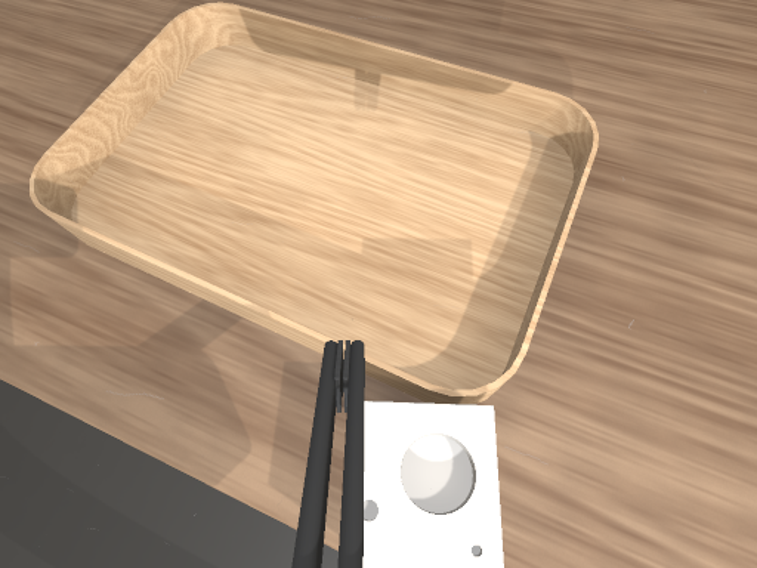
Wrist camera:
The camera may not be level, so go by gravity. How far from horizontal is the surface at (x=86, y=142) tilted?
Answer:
~90°
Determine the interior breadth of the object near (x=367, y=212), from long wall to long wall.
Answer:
~0.219 m
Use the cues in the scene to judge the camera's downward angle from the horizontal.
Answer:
~66°
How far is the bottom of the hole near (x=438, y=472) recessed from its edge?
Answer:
~0.011 m
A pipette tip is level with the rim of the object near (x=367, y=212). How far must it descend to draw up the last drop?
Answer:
~0.037 m
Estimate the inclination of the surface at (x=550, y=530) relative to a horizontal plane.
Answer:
~0°
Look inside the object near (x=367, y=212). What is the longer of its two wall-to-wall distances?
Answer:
~0.340 m
